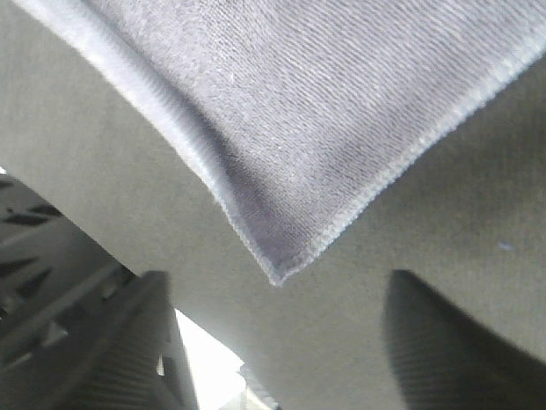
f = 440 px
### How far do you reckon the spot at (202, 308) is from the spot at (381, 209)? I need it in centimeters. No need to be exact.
Estimated: 11 cm.

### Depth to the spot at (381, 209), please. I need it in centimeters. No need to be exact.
I'd estimate 14 cm.

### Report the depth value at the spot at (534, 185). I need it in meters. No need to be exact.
The depth is 0.12 m.

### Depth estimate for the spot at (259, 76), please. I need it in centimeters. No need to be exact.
I'd estimate 13 cm.

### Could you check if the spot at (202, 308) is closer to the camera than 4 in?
no

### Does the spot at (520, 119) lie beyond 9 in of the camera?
no

